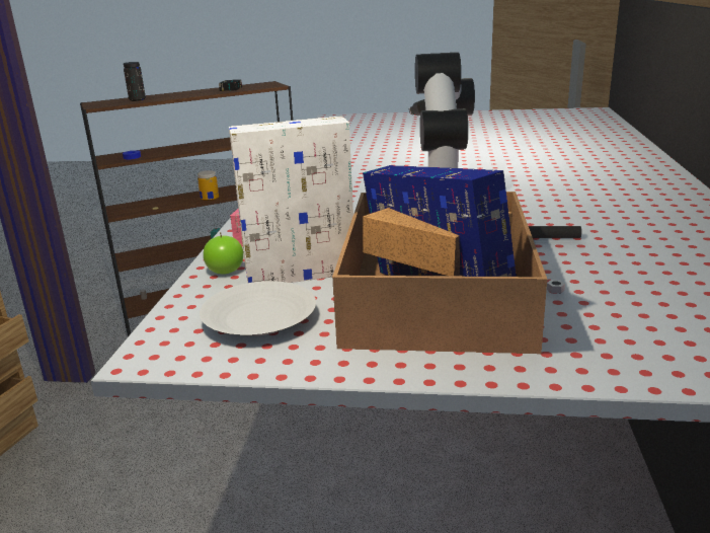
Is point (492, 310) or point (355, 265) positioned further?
point (355, 265)

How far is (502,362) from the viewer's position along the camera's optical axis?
3.112 ft

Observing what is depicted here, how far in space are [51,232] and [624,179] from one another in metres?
1.918

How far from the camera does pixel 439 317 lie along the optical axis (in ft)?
3.147

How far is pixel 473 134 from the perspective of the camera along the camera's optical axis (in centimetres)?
226.3

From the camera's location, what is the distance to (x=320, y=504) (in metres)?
1.983

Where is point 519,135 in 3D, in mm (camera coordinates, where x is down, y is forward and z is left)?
(-439, 2218, -549)

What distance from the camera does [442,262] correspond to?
101.8cm

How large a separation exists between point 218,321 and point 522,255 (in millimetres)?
524

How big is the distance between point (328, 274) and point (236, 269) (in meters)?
0.181

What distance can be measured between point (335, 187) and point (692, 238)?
2.405 feet

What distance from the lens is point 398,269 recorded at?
1.178 meters

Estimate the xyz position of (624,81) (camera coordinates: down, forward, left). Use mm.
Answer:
(-657, 2363, -958)

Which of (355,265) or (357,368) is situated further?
(355,265)

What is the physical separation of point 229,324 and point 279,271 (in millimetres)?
172

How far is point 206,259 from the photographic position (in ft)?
4.083

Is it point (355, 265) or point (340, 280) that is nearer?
point (340, 280)

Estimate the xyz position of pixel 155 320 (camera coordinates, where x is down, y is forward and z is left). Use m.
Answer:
(0.092, 1.108, 0.337)

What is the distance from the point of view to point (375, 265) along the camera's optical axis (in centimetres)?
127.1

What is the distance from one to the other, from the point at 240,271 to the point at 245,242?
0.411ft

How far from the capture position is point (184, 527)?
191.6 cm
